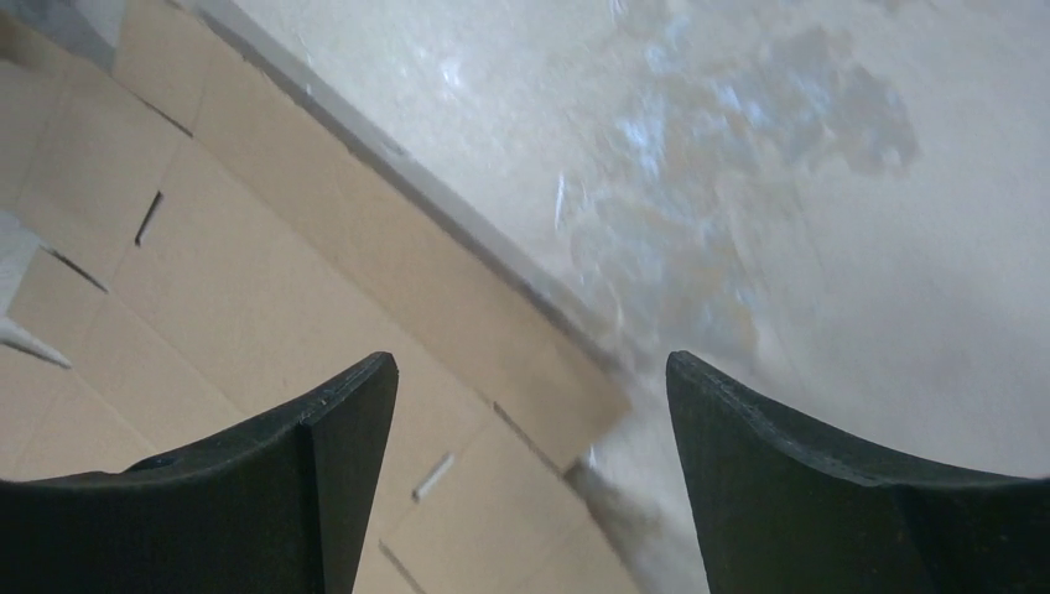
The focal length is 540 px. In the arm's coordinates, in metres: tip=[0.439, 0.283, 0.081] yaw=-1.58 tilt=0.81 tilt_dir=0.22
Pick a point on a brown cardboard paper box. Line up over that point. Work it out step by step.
Brown cardboard paper box: pixel (242, 265)
Going straight down, the gripper lands at: (568, 326)
Error right in the image ≈ -0.148 m
Error up in the image ≈ 0.023 m
Image right, in the arm's axes = (cos(yaw), sin(yaw)) = (cos(-1.58), sin(-1.58)) = (-0.009, -1.000)
Image up, in the arm's axes = (-sin(yaw), cos(yaw)) = (1.000, -0.009)
Move = error right × image right + error up × image up = -0.148 × (-0.009, -1.000) + 0.023 × (1.000, -0.009) = (0.024, 0.148) m
Target = tip + move = (0.439, 0.283) + (0.024, 0.148) = (0.463, 0.431) m
Distance to move = √(0.024² + 0.148²) = 0.150 m
Lined up before the move (within 0.02 m)? 0.150 ≥ 0.02, so no
